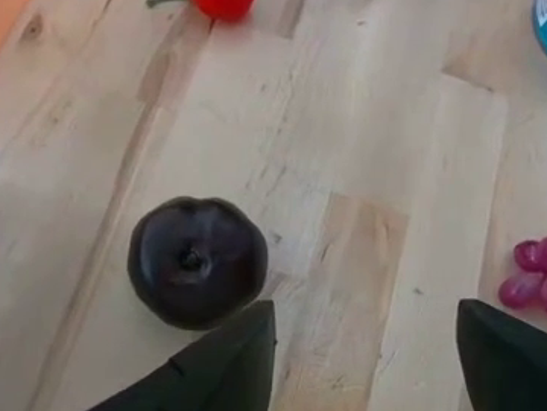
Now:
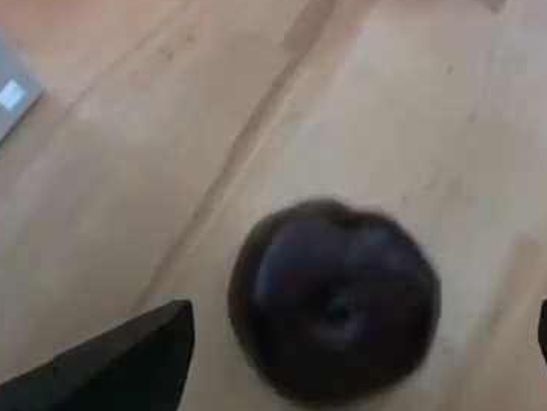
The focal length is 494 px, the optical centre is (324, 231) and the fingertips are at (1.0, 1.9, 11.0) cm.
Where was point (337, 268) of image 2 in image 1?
[188, 236]
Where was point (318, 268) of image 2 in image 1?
[176, 240]
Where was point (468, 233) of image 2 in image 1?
[296, 200]
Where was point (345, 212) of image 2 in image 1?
[189, 202]
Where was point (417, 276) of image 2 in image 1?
[241, 228]
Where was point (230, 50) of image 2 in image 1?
[99, 108]
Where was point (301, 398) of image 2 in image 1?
[187, 323]
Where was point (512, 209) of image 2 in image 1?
[325, 177]
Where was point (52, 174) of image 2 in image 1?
out of view
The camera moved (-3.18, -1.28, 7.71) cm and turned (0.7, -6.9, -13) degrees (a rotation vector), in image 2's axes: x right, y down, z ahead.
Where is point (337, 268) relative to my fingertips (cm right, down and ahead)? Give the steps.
Same point in image 1: (188, 236)
Lens distortion: small
Without the rotation = (188, 236) rotated by (-0.7, 6.9, 13) degrees = (251, 218)
Shift in x = 251 − 337 = -86 px
Pixels from centre = 251 − 324 = -73 px
Depth = (focal length × move right − pixels from centre × move ahead) / shift = (494 × (-3.18) − (-73) × 7.71) / (-86) = (-1570.92 − (-562.83)) / (-86) = -1008.09 / (-86) = 11.7 cm
Right of the camera = (x − centre x) × depth / focal length = (337 − 324) × 11.7 / 494 = 0.3 cm
Down from the camera = (y − centre y) × depth / focal length = (268 − 231) × 11.7 / 494 = 0.9 cm
From the fingertips = (right, down, depth) − fingertips = (0.3, 0.9, 11.7) − (1.0, 1.9, 11.0) = (-0.7, -1.0, 0.7) cm
If I closed now, would that point be between the fingertips? maybe
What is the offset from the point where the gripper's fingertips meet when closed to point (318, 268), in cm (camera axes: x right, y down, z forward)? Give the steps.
Same point in image 1: (176, 240)
Lens distortion: small
Without the rotation = (176, 240) rotated by (-0.7, 6.9, 13) degrees = (239, 220)
Shift in x = 239 − 318 = -79 px
Pixels from centre = 239 − 324 = -85 px
Depth = (focal length × move right − pixels from centre × move ahead) / shift = (494 × (-3.18) − (-85) × 7.71) / (-79) = (-1570.92 − (-655.35)) / (-79) = -915.57 / (-79) = 11.6 cm
Right of the camera = (x − centre x) × depth / focal length = (318 − 324) × 11.6 / 494 = -0.1 cm
Down from the camera = (y − centre y) × depth / focal length = (268 − 231) × 11.6 / 494 = 0.9 cm
From the fingertips = (right, down, depth) − fingertips = (-0.1, 0.9, 11.6) − (1.0, 1.9, 11.0) = (-1.1, -1.0, 0.6) cm
If I closed now, would that point be between the fingertips? maybe
